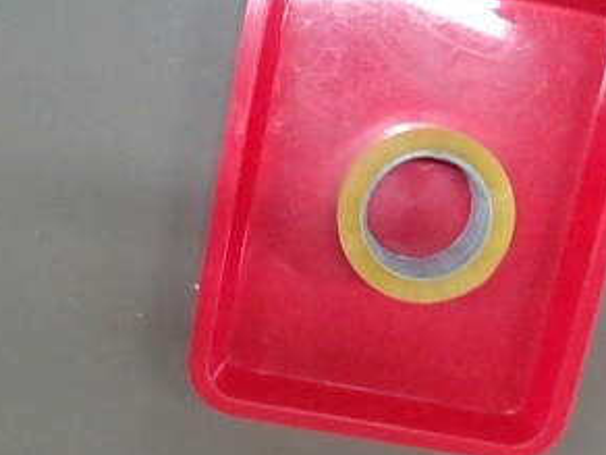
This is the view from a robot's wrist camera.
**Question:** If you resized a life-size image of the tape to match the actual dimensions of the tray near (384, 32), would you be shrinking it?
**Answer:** no

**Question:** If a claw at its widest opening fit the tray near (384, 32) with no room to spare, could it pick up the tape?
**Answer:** yes

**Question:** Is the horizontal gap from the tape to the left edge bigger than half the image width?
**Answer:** yes

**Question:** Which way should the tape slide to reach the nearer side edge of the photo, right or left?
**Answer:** right

